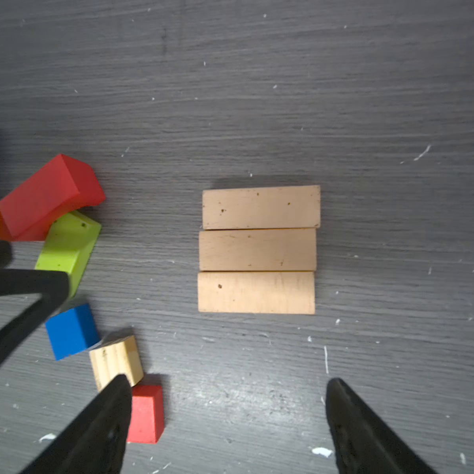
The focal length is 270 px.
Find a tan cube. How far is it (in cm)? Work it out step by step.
Location: (114, 359)
Edges: (93, 370), (139, 359)
Span in the image = sqrt((139 - 93)**2 + (370 - 359)**2) = 47 px
True span ~ 3.2 cm
Distance from the camera = focal length * true span / span in the image = 270 * 3.2 / 47 = 18.4 cm
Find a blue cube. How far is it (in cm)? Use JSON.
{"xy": [72, 330], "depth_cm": 19.2}
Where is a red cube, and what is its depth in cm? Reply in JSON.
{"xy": [153, 423], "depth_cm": 17.9}
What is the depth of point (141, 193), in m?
0.195
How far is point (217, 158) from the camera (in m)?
0.184
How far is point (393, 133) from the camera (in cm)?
16.2
